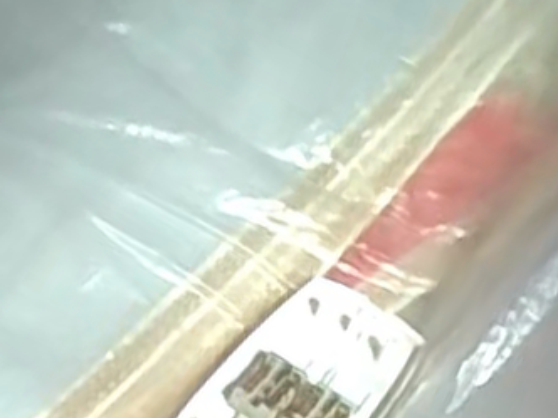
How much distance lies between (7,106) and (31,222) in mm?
53

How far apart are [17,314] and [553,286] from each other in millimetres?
181

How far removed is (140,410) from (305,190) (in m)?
0.119

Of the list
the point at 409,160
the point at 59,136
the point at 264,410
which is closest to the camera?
the point at 264,410

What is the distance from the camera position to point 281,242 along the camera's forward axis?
44.0 cm

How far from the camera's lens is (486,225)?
469 mm

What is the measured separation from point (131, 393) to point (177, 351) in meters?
0.025

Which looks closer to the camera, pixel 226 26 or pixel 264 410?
pixel 264 410

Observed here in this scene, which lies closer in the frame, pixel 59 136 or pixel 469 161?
pixel 59 136

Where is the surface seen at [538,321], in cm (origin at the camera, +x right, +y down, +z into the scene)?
(8.7, 3.8, 39.6)

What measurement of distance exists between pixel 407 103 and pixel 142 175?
0.125m

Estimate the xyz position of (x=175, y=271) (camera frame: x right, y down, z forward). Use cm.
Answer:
(-3.7, 2.2, 41.3)

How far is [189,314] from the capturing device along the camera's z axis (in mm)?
407

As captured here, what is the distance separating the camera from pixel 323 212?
45.4 centimetres

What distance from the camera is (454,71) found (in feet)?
1.657

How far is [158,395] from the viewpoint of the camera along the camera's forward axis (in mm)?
387

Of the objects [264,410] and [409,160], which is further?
[409,160]

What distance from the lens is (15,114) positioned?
1.401 ft

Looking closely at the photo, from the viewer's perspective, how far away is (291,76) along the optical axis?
0.481 meters

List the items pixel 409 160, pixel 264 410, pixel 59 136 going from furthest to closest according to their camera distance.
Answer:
pixel 409 160 > pixel 59 136 > pixel 264 410

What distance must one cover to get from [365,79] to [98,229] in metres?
0.142

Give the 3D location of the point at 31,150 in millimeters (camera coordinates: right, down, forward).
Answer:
(-90, -21, 419)

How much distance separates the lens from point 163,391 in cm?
38.8
